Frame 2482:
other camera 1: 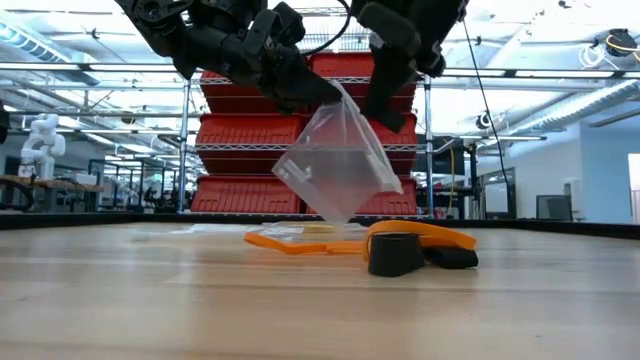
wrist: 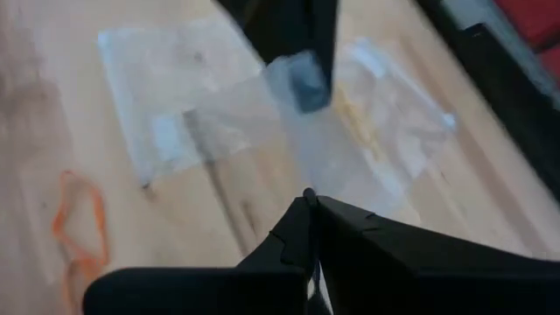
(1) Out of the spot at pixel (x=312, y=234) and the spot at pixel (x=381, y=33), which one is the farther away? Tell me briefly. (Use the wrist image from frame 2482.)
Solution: I think the spot at pixel (x=381, y=33).
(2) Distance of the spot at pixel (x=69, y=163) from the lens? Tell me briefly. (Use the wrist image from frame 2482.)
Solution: 9.1 in or so.
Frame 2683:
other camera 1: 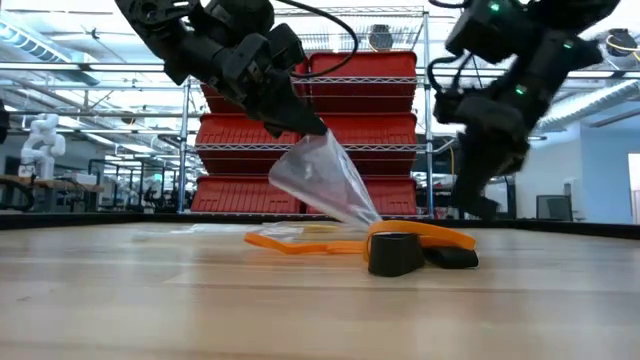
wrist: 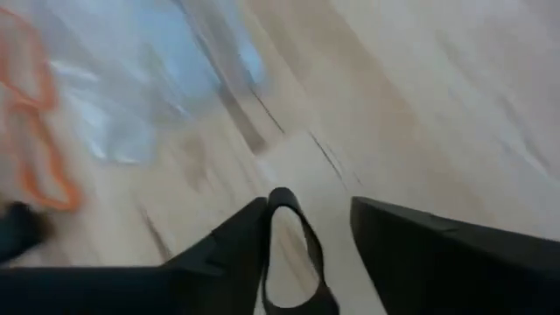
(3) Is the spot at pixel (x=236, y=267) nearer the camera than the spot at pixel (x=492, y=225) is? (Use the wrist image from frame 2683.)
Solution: Yes.
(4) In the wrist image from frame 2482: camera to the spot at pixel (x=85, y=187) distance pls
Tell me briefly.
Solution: The spot at pixel (x=85, y=187) sits about 9.0 in away.
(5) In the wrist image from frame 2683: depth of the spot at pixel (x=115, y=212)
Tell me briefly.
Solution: Somewhere near 6.2 in.
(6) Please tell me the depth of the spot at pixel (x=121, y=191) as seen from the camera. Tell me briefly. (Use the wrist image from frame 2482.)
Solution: I'd say 9.2 in.
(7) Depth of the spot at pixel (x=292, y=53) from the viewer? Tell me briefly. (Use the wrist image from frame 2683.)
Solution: It's 6.6 in away.
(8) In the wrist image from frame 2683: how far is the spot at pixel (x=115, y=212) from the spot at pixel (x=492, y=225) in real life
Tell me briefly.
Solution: Just about 7.7 in.
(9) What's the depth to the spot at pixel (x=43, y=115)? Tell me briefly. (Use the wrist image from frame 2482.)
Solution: Roughly 9.4 in from the viewpoint.
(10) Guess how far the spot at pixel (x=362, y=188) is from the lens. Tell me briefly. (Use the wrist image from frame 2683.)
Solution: 5.8 in or so.
